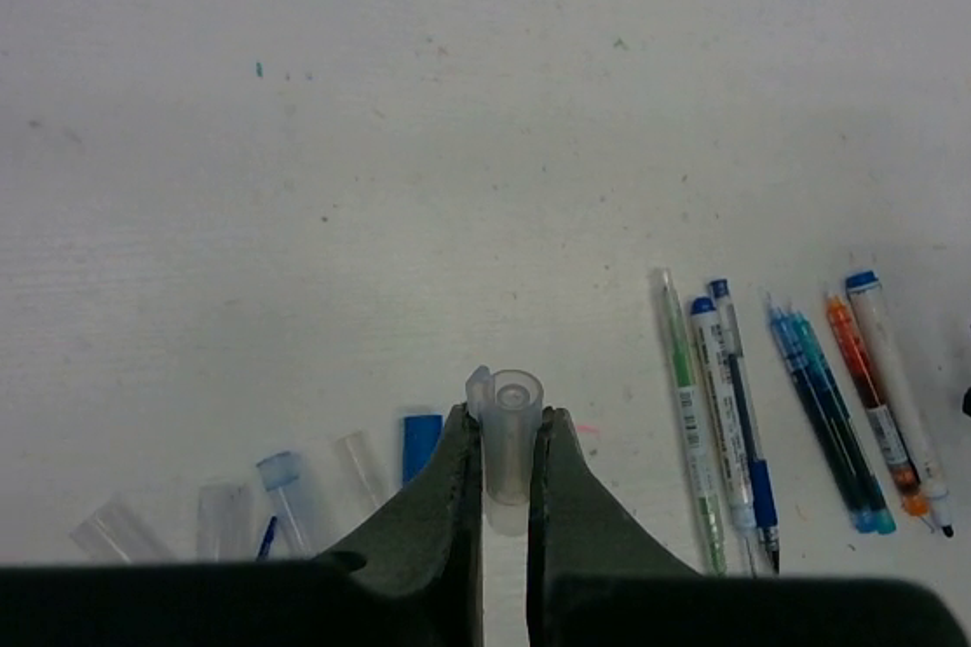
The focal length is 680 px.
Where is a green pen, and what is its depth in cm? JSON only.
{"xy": [692, 417], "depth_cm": 29.7}
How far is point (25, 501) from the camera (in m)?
0.223
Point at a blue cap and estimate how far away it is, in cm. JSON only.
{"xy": [422, 429], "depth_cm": 25.8}
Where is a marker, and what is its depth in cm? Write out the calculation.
Pixel: (863, 290)
Opposite edges: (858, 272), (946, 537)
Span in pixels = sqrt((946 - 858)**2 + (537 - 272)**2) = 279 px
True span ~ 13.8 cm
Depth = focal length * true span / span in pixels = 680 * 13.8 / 279 = 33.6 cm
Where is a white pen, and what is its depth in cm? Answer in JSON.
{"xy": [705, 318], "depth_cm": 30.5}
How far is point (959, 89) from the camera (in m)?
0.392
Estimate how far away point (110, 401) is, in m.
0.235
